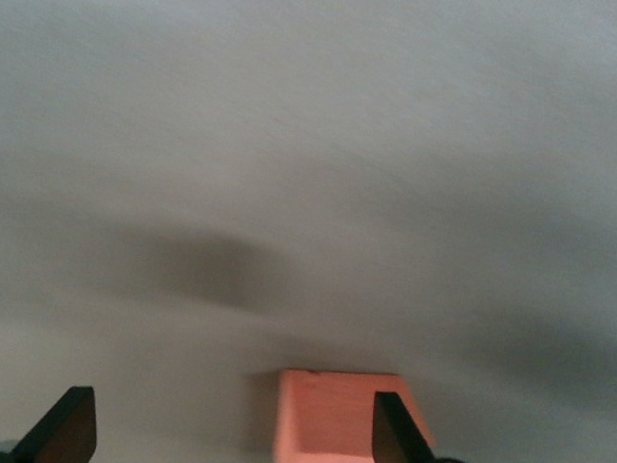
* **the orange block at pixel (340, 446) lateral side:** Right.
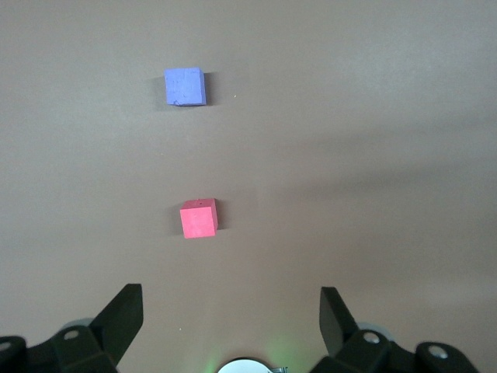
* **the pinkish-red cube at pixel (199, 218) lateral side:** Left.
